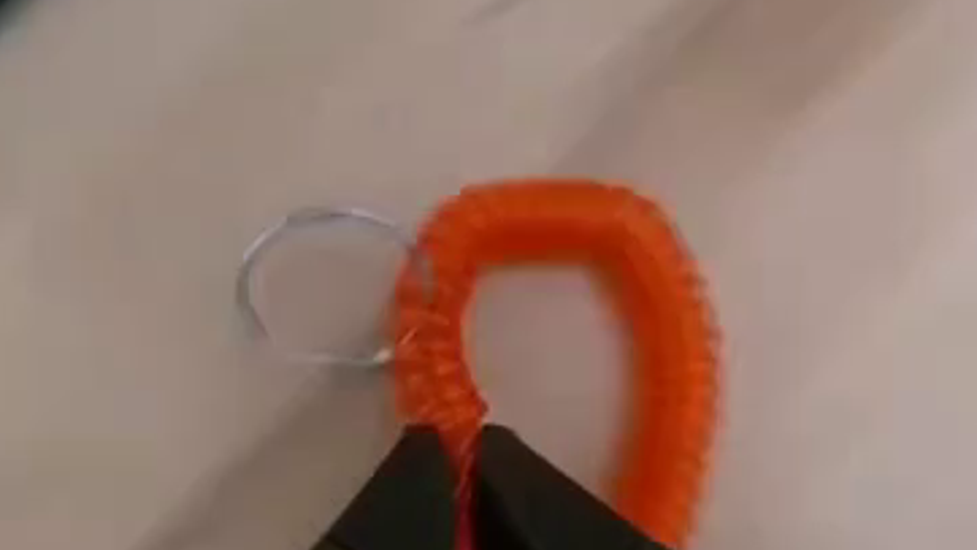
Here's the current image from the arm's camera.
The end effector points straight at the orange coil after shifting 1.0cm to the right and 2.8cm up.
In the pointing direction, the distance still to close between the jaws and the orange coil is 1.9cm.
